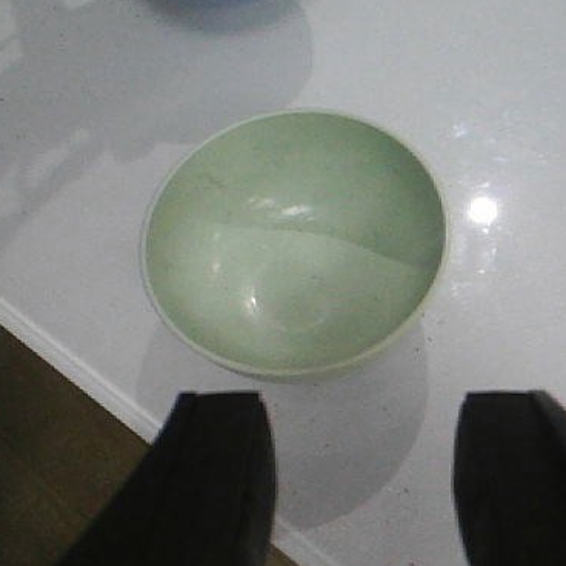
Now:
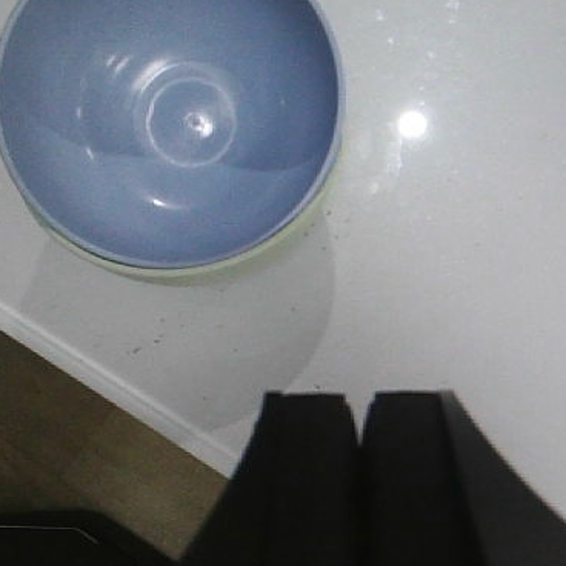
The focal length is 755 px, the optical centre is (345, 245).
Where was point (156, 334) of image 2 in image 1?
hidden
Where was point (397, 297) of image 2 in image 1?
hidden
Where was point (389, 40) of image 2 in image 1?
[484, 151]
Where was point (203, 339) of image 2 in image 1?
[298, 433]
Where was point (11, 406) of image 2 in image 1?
[78, 471]
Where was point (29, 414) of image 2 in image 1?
[95, 480]
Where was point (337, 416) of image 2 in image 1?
on the gripper
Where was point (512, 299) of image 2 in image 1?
out of view
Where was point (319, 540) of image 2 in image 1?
on the gripper
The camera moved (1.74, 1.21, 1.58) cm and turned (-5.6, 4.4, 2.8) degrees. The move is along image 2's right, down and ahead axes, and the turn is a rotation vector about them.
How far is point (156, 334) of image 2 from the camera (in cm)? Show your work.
In image 1: hidden, so can't triangulate
Depth by eye ≈ 33.4 cm
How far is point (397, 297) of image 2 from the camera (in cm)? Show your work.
In image 1: hidden, so can't triangulate
Depth by eye ≈ 33.9 cm
